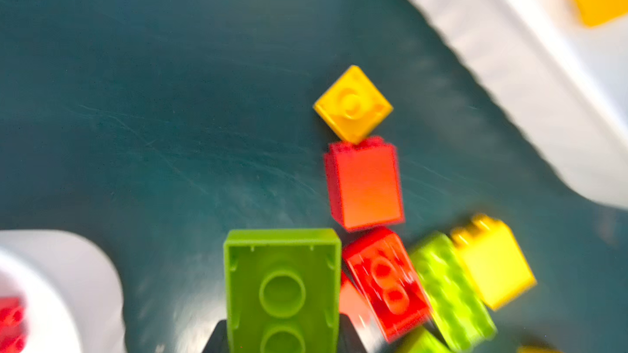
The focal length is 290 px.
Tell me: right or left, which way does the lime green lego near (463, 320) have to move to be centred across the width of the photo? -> Left.
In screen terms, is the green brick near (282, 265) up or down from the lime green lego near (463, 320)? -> Up.
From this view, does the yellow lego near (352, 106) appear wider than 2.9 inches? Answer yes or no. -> No.
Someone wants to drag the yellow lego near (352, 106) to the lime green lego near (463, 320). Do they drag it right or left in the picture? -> Right.
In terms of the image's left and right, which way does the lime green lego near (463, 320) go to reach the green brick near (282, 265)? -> Left.
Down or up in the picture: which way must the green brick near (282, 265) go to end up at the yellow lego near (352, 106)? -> Up.
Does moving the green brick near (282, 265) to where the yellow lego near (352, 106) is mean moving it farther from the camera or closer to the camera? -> Farther.
